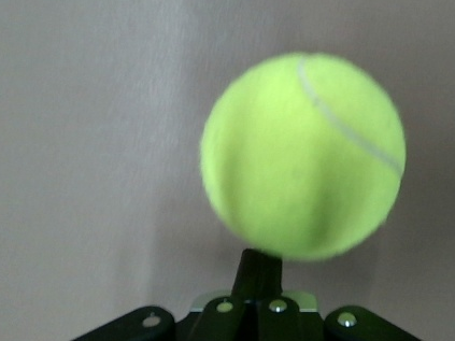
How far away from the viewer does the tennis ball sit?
The tennis ball sits about 12.1 cm away.

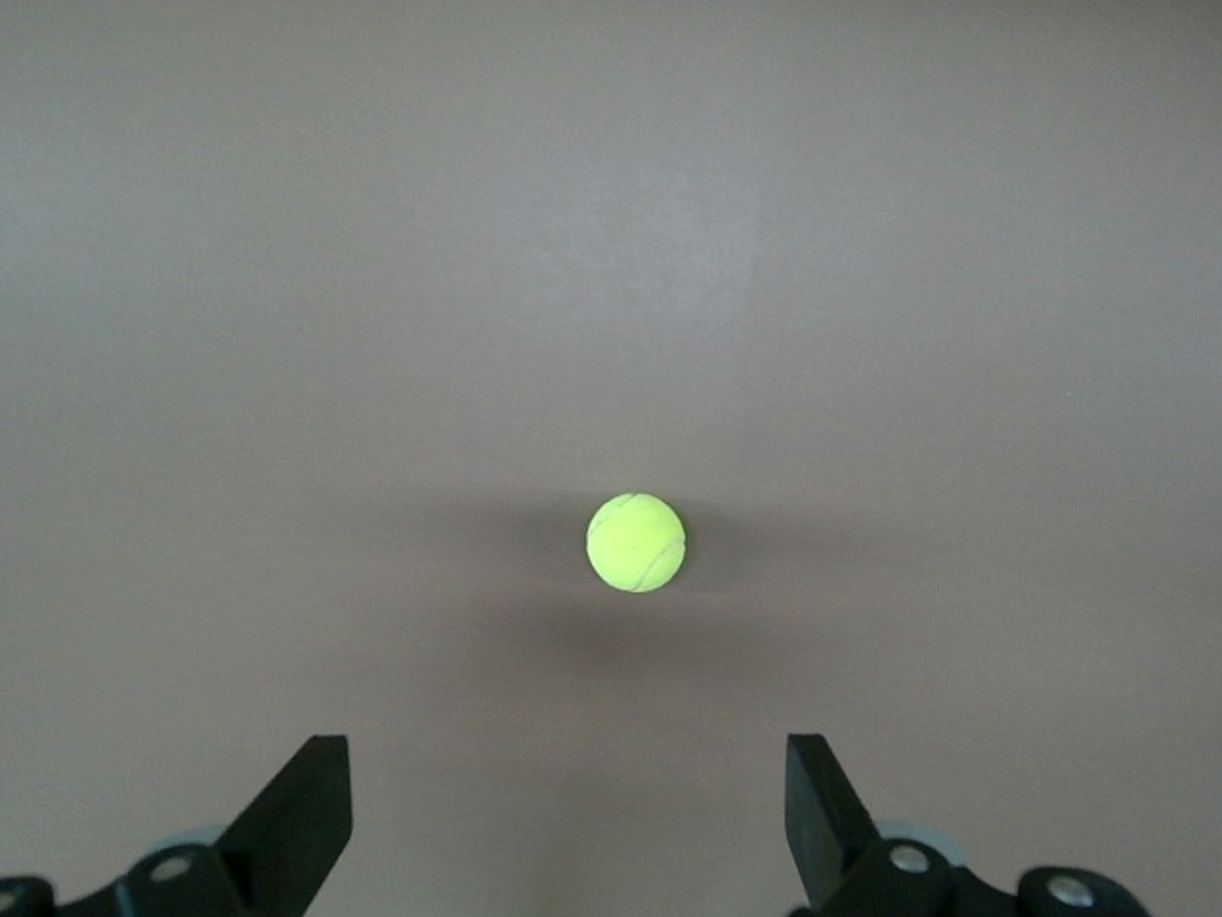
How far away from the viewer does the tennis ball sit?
The tennis ball sits about 47.8 cm away.

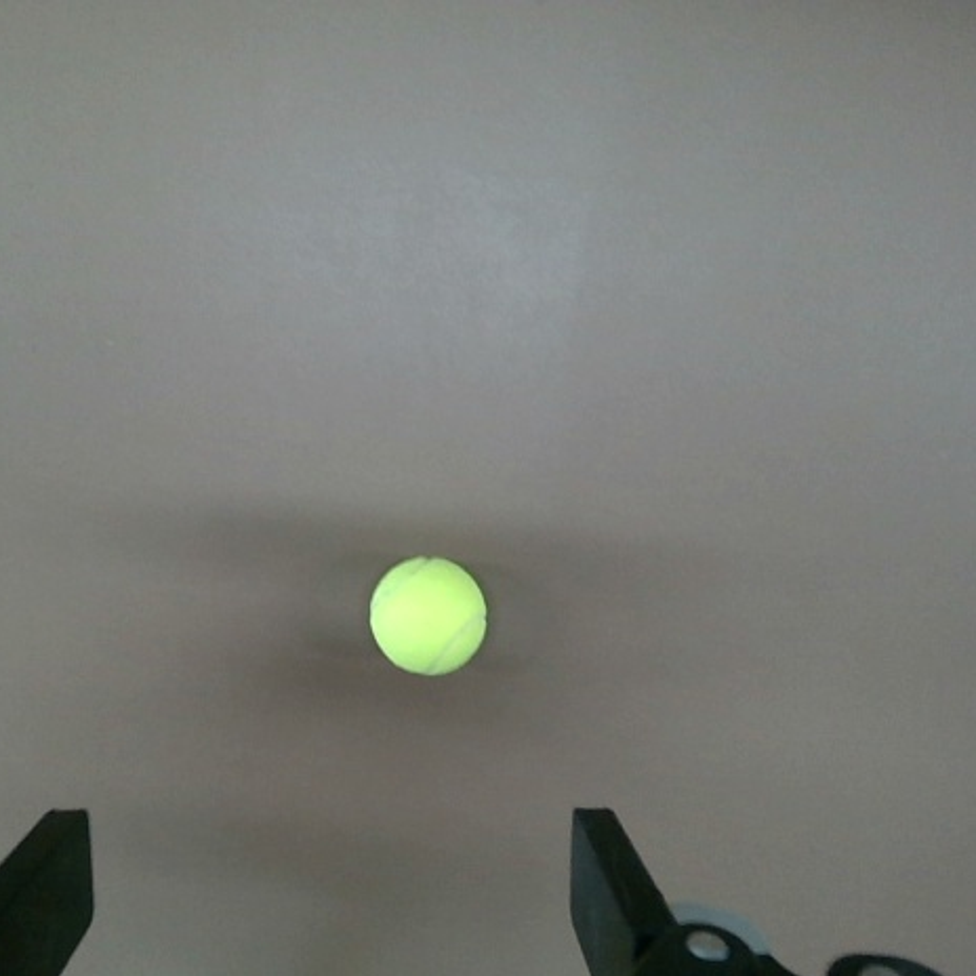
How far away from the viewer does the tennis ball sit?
The tennis ball sits about 44.5 cm away.

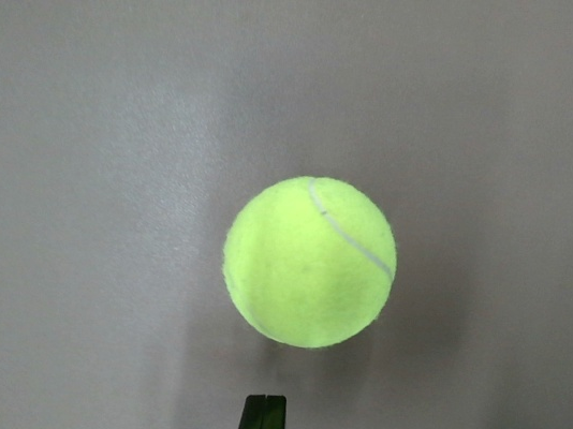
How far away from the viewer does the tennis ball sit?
The tennis ball sits about 13.2 cm away.

